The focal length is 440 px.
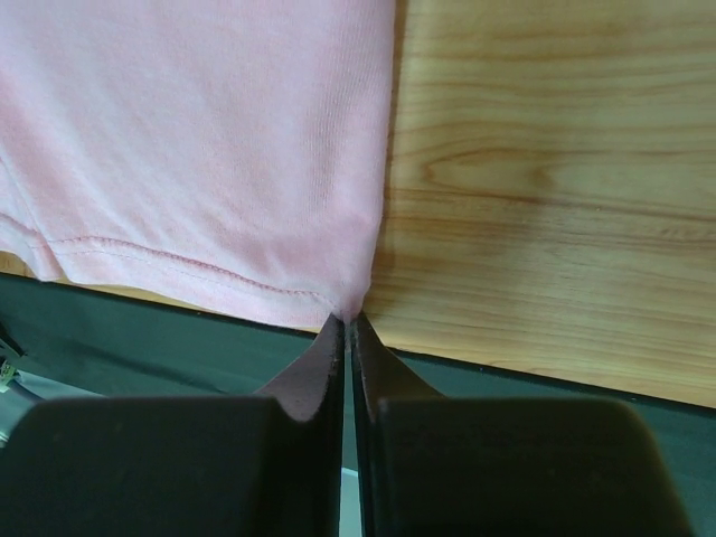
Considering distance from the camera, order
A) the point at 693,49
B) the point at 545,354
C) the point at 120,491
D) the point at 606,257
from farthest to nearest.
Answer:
1. the point at 545,354
2. the point at 606,257
3. the point at 693,49
4. the point at 120,491

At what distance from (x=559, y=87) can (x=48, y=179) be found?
0.489ft

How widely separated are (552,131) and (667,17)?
24 millimetres

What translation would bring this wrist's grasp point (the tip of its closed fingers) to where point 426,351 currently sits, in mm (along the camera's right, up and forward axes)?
(26, -9, 0)

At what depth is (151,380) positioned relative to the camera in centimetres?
25.8

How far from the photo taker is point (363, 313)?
0.471ft

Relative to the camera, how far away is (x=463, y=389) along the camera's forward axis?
15.5 centimetres

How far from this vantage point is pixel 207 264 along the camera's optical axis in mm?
144

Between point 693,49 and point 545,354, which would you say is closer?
point 693,49

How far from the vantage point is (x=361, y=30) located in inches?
3.18

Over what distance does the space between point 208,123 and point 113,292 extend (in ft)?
0.41

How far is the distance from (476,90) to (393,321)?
3.18 inches

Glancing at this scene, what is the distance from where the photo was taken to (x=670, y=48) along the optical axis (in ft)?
0.23

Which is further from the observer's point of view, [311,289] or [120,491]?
[311,289]

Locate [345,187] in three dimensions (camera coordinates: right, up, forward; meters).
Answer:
(-0.002, 0.020, 0.108)

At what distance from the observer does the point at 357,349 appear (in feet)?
0.37

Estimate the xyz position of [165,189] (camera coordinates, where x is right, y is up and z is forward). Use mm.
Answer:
(-56, 23, 128)

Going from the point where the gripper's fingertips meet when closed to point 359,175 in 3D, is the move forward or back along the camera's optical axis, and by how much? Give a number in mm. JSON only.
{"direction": "back", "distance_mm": 45}

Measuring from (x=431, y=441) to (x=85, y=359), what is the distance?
0.30m

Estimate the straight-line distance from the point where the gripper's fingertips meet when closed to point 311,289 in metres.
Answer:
0.02

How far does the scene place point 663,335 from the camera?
10.9 cm

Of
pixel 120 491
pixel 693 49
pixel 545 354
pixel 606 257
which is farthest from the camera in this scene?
pixel 545 354

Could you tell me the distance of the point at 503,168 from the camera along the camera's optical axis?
9.3 centimetres

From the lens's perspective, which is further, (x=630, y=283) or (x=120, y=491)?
(x=630, y=283)

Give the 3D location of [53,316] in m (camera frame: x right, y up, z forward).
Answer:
(-0.171, -0.028, 0.244)

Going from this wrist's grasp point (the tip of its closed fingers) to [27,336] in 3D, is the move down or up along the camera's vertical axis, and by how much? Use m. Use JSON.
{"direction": "down", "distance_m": 0.026}

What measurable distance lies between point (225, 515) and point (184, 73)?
0.10 metres
